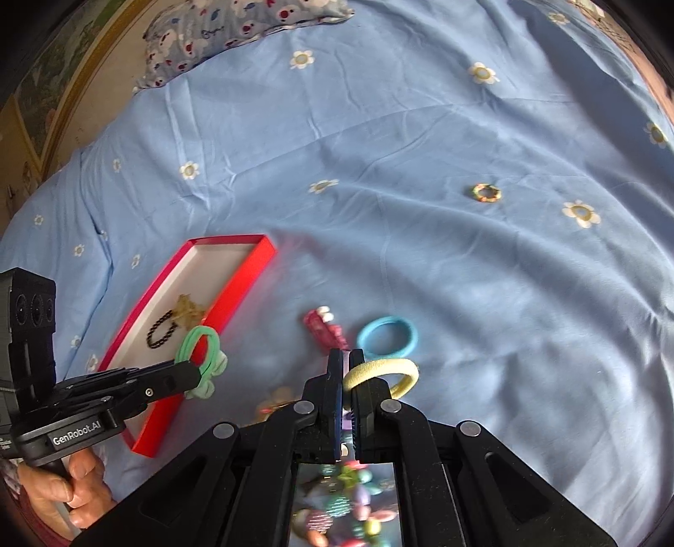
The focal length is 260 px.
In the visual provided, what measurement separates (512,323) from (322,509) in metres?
0.16

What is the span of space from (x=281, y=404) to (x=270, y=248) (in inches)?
7.25

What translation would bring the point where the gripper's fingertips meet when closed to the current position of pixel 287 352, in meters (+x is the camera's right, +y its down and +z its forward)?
(-0.045, 0.014, 0.071)

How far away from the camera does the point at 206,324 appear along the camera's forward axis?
8.91 inches

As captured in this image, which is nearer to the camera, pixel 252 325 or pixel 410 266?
pixel 410 266

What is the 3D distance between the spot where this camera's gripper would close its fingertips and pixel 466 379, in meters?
0.07

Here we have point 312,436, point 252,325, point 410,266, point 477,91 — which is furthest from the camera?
point 477,91

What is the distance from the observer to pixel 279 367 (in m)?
0.19

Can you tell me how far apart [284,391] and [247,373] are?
0.142 ft

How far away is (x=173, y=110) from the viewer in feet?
1.27

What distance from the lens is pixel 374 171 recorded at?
32.2 cm

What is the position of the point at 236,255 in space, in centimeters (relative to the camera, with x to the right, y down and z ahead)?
(-14.4, -4.6, 32.9)

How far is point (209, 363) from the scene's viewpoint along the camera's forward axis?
15.7 cm

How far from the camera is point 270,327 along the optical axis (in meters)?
0.22

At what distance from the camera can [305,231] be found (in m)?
0.28

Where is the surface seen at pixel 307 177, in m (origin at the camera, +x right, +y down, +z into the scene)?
(-0.056, -0.180, 0.387)

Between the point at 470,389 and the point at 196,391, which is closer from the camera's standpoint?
the point at 470,389

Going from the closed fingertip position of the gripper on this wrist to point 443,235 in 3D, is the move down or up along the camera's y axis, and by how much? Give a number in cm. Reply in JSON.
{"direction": "up", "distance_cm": 8.1}

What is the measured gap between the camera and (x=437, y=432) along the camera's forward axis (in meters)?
0.07

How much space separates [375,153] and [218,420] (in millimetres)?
376

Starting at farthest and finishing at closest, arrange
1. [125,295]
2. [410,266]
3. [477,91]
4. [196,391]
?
[125,295] → [477,91] → [410,266] → [196,391]

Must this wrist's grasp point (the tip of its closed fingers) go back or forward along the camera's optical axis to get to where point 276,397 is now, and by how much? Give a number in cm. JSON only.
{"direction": "forward", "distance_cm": 4.6}

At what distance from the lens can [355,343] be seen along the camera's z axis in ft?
0.59

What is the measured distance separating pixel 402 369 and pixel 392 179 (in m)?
0.26

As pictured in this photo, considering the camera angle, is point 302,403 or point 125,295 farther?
point 125,295

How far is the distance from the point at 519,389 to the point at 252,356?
0.666 ft

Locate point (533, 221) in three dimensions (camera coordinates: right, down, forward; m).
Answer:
(0.174, -0.062, 0.183)
